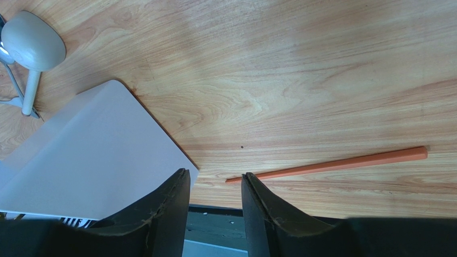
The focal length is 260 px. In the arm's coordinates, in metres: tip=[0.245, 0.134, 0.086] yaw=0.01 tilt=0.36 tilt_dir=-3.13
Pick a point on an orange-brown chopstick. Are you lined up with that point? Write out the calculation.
Orange-brown chopstick: pixel (416, 153)
Going straight down, the gripper lands at: (251, 93)
Offset right in the picture ≈ 0.120 m
Offset up in the picture ≈ -0.015 m
Picture right, in the arm's axes = (cos(yaw), sin(yaw)) = (cos(0.01), sin(0.01)) = (1.000, 0.010)
Picture up, in the arm's axes = (-sin(yaw), cos(yaw)) = (-0.010, 1.000)
Move = offset right · picture right + offset up · picture up = 0.120 · (1.000, 0.010) + (-0.015) · (-0.010, 1.000) = (0.120, -0.014) m
New position = tip + move = (0.245, 0.134) + (0.120, -0.014) = (0.365, 0.120) m
Length of the move = √(0.120² + (-0.014)²) = 0.121 m
Lined up (within 0.02 m)? 0.121 ≥ 0.02, so no
